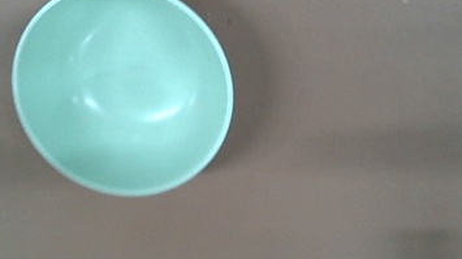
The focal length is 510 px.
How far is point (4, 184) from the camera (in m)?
0.401
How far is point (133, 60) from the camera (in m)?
0.348
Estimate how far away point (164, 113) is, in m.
0.355
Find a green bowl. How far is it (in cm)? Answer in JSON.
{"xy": [125, 86], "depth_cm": 35.5}
